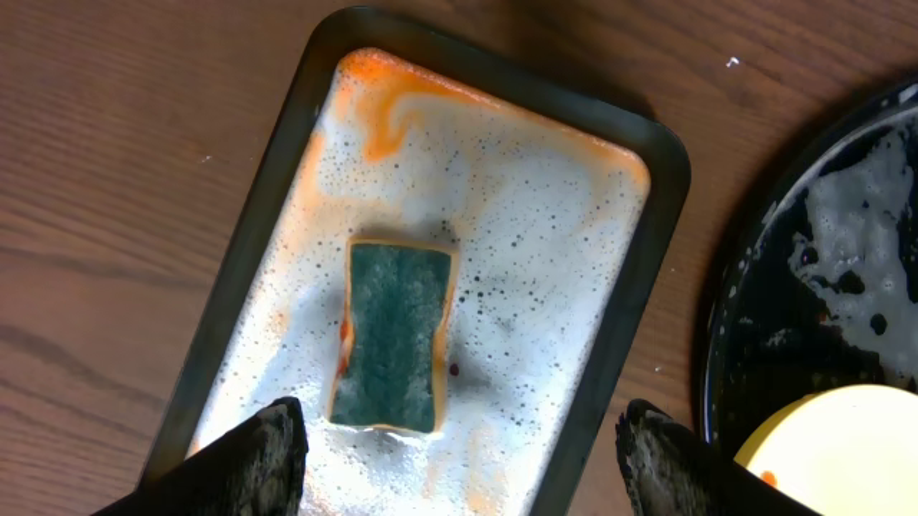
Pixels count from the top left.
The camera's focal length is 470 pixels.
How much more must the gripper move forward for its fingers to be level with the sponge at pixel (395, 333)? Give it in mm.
112

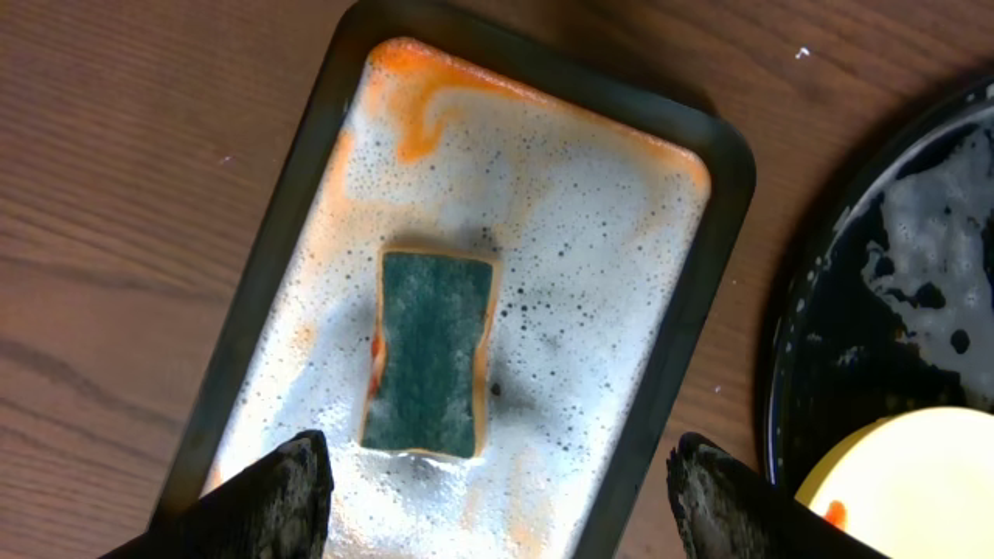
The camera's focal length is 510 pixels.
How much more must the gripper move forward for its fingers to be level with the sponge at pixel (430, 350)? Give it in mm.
113

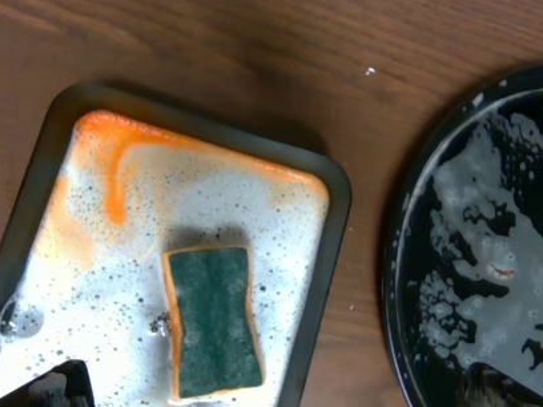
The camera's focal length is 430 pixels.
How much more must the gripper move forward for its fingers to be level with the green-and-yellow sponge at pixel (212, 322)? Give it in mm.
137

